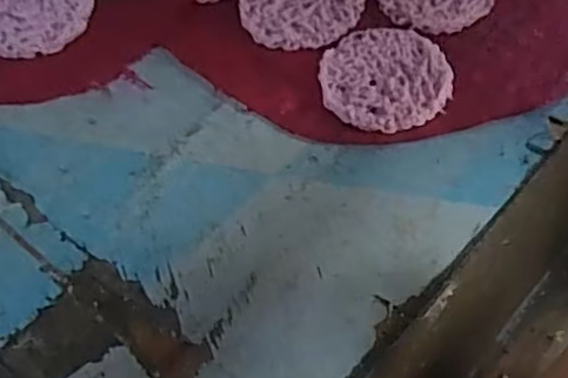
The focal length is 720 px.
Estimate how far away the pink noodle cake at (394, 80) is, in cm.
43.1
